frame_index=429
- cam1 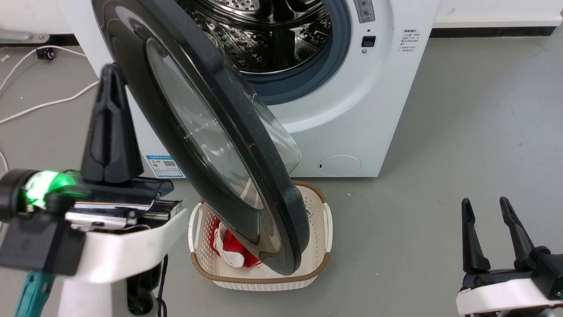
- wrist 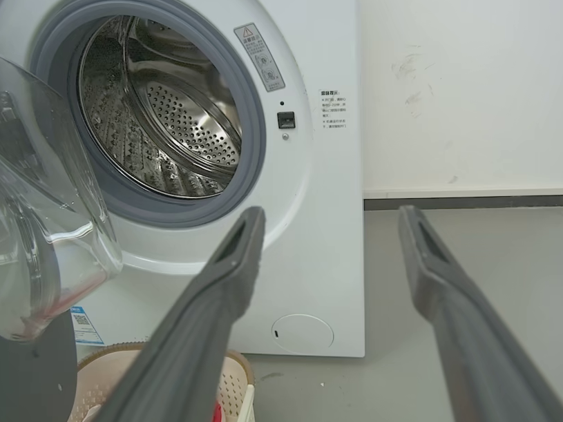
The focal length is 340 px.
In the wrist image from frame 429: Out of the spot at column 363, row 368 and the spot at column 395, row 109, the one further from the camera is the spot at column 395, row 109.
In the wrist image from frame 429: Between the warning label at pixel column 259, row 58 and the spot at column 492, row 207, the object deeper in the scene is the spot at column 492, row 207.
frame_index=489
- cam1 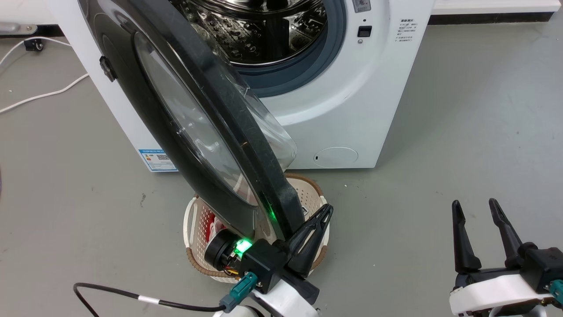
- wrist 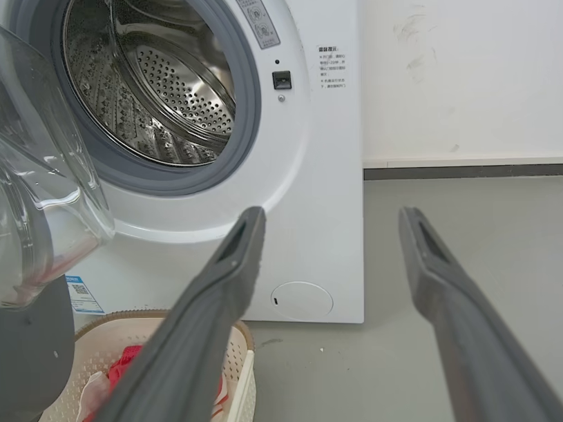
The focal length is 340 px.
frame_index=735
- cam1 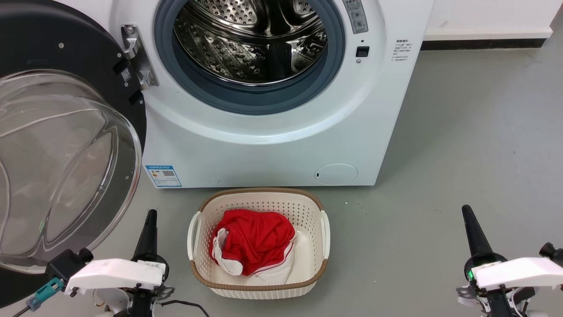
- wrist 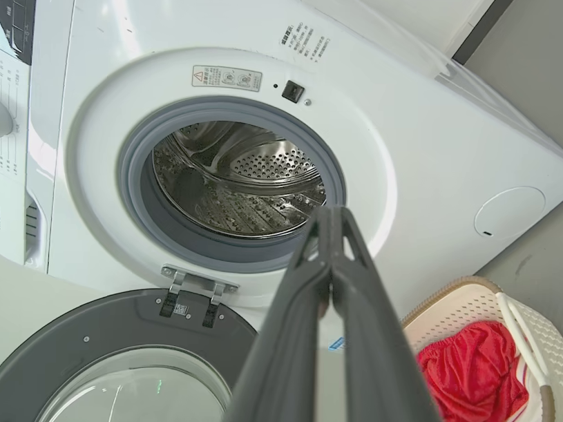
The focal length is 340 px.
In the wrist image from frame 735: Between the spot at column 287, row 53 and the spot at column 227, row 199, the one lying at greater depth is the spot at column 227, row 199.
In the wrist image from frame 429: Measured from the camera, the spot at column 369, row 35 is 88.4 cm away.
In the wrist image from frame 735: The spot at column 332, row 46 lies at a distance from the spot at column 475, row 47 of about 76.8 cm.
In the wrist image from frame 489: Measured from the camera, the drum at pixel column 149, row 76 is 86.6 cm away.
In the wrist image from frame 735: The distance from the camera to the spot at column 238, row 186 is 96.5 cm.
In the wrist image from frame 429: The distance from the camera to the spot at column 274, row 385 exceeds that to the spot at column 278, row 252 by 12.4 cm.
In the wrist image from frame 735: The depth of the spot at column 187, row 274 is 67.3 cm.
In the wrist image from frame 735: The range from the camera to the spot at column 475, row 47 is 88.5 cm.
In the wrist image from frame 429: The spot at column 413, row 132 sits 98.9 cm from the camera.
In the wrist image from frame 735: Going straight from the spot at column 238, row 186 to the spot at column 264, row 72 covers 57.3 cm.
